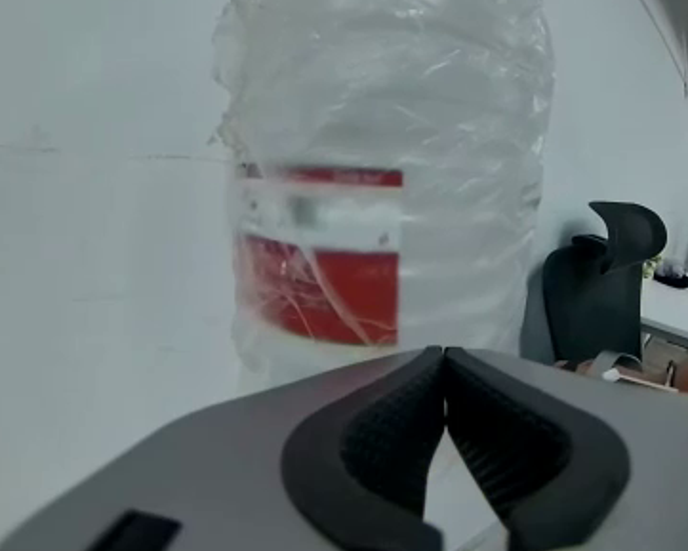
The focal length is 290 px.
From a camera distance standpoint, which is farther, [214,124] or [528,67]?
[214,124]

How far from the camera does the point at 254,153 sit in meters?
0.148

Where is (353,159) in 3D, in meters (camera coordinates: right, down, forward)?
(0.002, -0.051, 0.123)

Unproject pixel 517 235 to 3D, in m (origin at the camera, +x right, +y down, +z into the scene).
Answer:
(0.096, -0.020, 0.140)

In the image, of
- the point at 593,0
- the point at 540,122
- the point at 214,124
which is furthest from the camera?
the point at 593,0

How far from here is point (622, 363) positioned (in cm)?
20.1

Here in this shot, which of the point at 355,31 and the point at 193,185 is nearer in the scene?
the point at 355,31

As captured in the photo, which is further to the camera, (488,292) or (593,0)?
(593,0)

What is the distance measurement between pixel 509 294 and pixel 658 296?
116.1 centimetres

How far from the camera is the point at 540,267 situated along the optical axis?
1.769 feet

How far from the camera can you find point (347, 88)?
0.106 m

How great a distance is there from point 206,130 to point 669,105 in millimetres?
1989

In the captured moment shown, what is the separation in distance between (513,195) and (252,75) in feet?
0.494

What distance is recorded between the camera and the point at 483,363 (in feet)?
0.300

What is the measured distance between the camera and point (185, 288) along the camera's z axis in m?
0.338

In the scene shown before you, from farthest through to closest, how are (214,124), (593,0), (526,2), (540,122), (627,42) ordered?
1. (627,42)
2. (593,0)
3. (214,124)
4. (540,122)
5. (526,2)

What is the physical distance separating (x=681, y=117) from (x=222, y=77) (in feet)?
7.802

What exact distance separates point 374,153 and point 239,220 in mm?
102

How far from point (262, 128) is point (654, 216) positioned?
87.7 cm

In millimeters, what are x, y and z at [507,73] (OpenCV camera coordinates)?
(72, -94, 96)

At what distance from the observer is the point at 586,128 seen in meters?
0.480

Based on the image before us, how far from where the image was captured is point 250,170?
0.518 ft

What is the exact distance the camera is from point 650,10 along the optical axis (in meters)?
0.451
